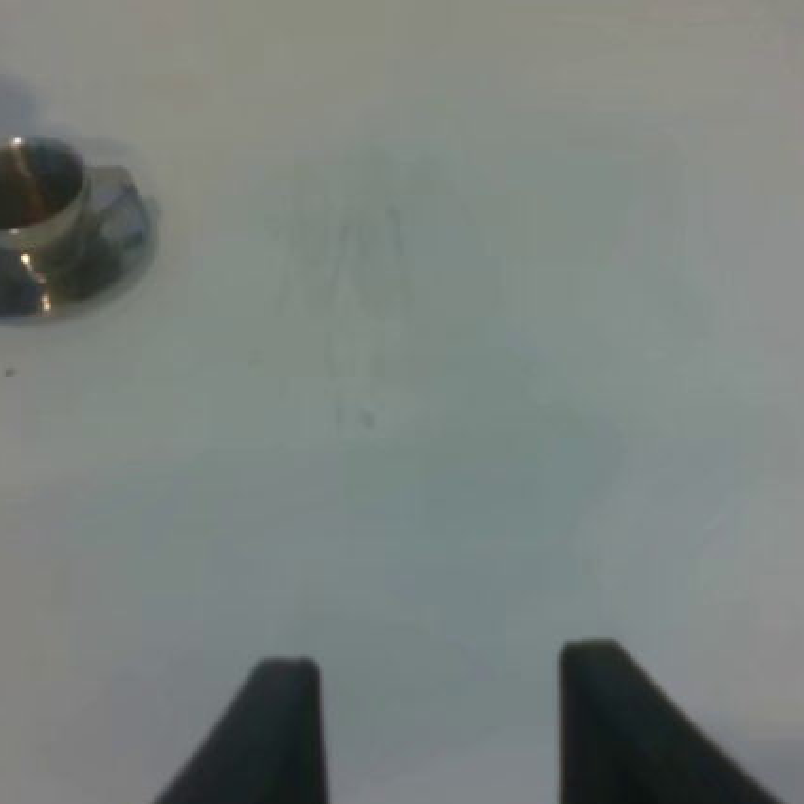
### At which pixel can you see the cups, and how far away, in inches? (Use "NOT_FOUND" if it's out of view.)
x=21, y=188, 19.2 in

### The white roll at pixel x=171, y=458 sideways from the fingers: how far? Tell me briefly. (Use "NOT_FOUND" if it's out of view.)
NOT_FOUND

